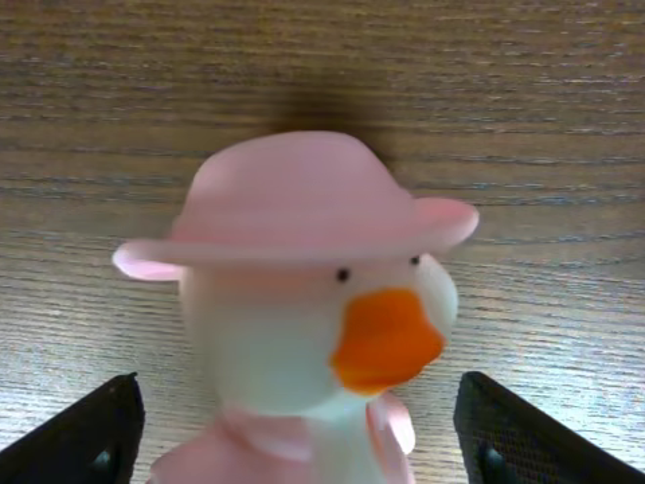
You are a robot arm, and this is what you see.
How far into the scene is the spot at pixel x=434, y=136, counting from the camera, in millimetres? about 108 mm
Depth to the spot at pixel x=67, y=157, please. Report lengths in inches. about 4.3 in
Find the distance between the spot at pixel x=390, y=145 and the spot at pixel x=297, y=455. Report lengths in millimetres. about 72 mm
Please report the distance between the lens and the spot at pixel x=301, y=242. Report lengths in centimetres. about 7.7 cm
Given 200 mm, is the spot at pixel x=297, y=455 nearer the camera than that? yes
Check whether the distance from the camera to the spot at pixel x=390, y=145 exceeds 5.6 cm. yes
